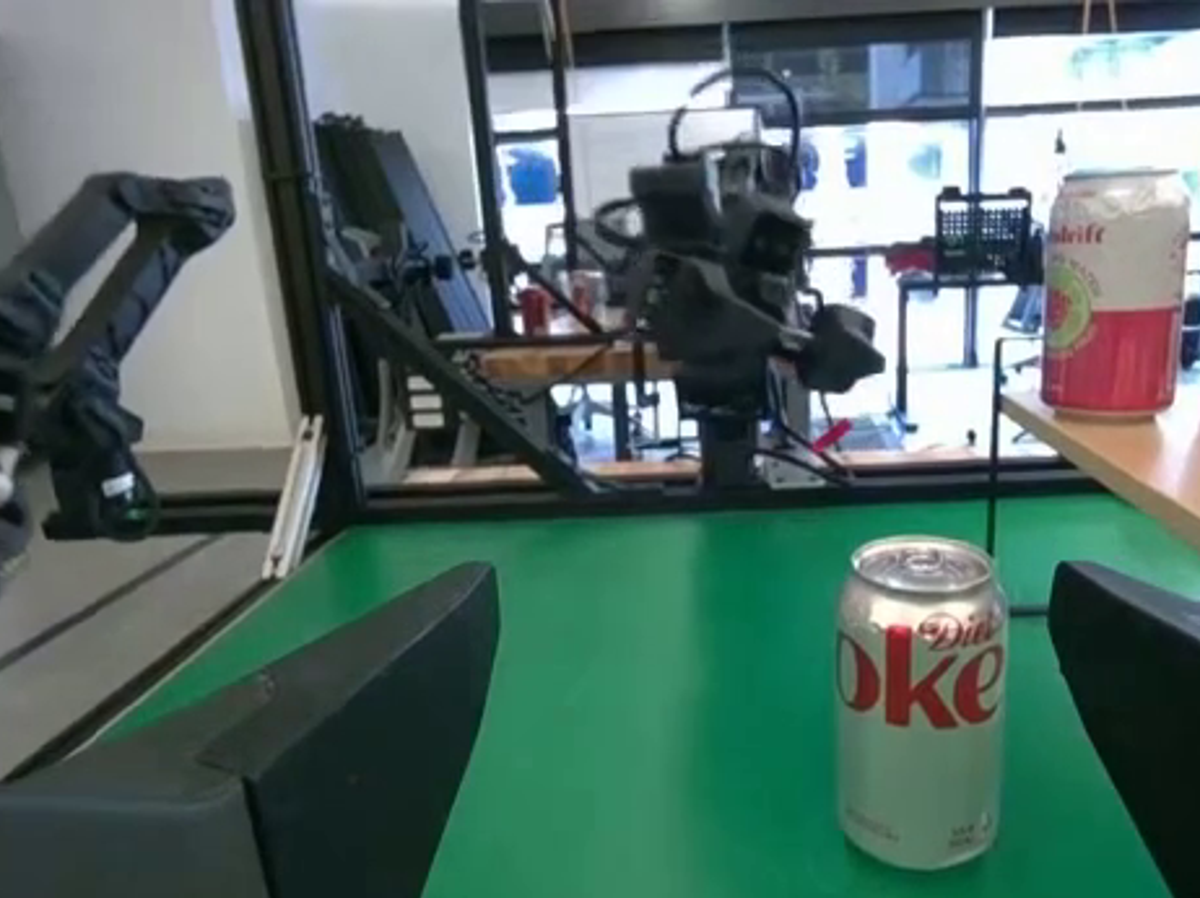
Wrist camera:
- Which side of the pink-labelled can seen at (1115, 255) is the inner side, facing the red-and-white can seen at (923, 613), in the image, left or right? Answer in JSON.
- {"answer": "left"}
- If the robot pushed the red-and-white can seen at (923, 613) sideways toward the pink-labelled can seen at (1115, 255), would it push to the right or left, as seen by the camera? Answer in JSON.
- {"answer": "right"}
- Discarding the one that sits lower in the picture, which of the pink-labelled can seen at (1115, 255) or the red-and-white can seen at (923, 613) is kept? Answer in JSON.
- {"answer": "the pink-labelled can"}
